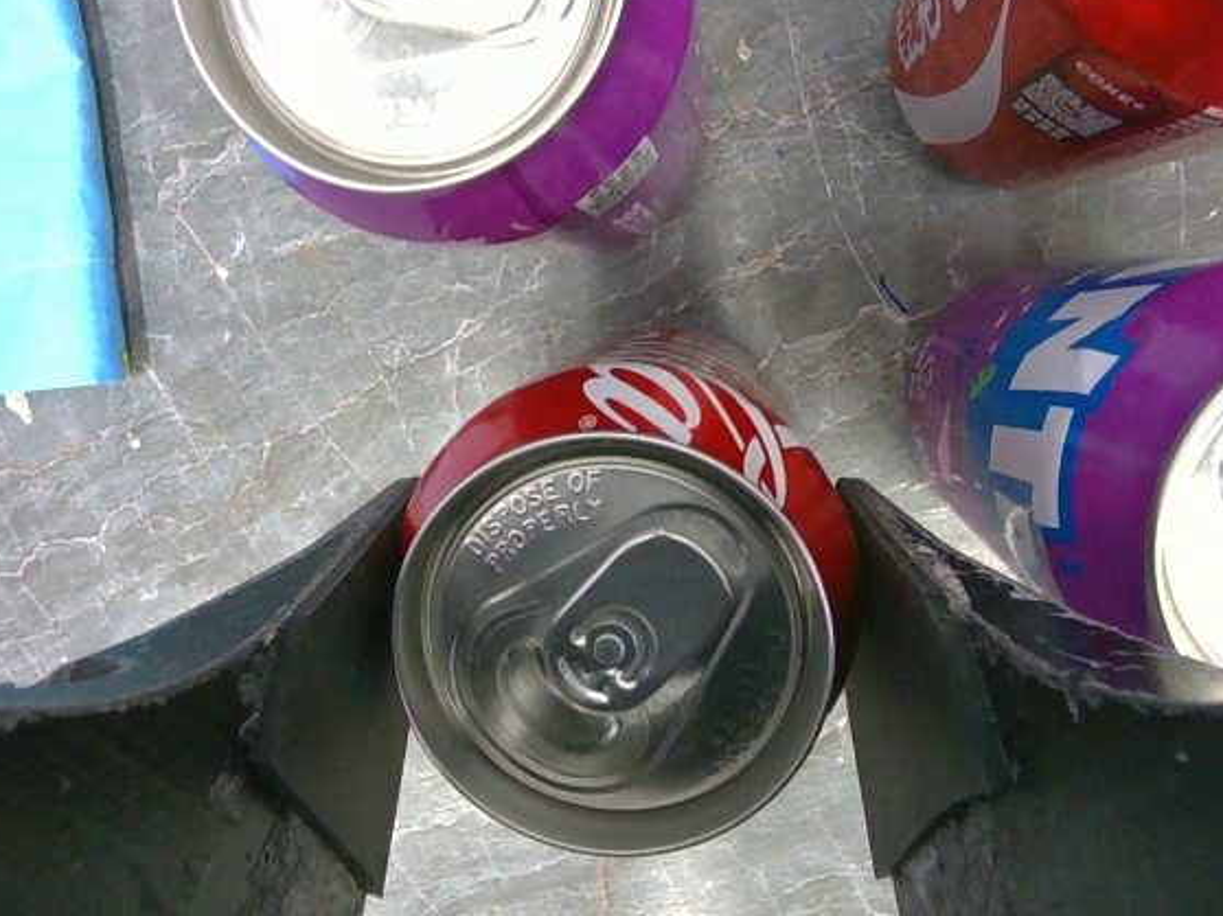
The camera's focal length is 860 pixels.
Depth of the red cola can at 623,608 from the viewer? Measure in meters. 0.101m
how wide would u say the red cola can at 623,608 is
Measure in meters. 0.061m
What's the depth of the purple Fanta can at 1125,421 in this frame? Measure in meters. 0.101m
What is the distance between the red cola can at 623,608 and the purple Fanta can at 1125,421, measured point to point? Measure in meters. 0.064m
